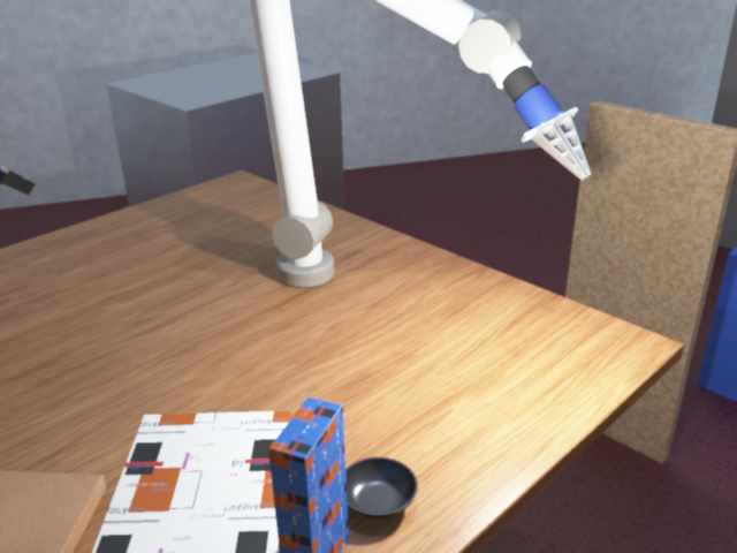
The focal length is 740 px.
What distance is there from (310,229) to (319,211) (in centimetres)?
6.1

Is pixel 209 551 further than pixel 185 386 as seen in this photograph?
No

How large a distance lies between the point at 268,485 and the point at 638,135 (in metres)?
1.40

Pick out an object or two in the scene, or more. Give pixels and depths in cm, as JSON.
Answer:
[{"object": "box", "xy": [311, 479], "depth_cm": 71.3}, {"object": "bowl", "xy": [380, 486], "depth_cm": 91.5}]

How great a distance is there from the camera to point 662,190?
1891 mm

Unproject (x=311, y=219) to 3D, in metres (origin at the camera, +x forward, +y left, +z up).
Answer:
(1.322, 0.102, 0.102)

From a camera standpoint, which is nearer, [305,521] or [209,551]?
[305,521]

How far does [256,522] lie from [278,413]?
0.659ft

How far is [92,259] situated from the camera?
1.48 m

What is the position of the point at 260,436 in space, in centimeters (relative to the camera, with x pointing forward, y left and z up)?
(100.7, 14.7, -21.7)

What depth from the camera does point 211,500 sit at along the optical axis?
0.91m

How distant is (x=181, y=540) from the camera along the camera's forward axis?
0.85 meters

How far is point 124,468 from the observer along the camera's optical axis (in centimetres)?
95.7

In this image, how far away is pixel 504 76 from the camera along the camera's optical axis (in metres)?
1.17

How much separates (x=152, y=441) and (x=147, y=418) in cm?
5.2

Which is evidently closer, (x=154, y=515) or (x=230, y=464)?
(x=154, y=515)

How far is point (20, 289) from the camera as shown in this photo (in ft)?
4.52

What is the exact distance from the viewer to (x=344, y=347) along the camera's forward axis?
3.910 ft
